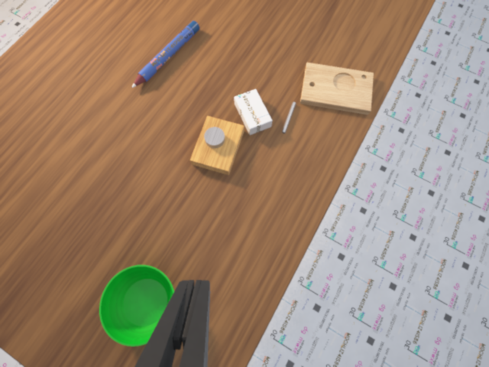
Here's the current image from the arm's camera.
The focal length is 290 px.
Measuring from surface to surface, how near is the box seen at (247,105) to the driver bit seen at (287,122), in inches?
0.7
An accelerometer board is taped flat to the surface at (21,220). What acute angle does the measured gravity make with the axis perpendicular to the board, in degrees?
0
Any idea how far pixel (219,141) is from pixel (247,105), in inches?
2.8
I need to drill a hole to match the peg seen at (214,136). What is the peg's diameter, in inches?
1.1
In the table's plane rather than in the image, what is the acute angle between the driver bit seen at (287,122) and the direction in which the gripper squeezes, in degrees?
69
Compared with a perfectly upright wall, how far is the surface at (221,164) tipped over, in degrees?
89
